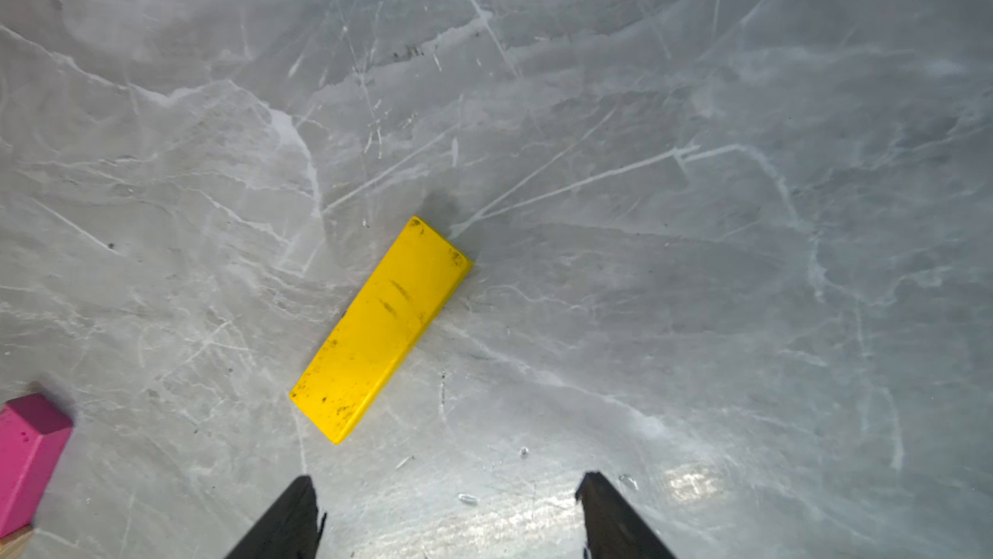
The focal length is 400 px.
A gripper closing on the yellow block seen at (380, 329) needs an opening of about 3.0 centimetres.
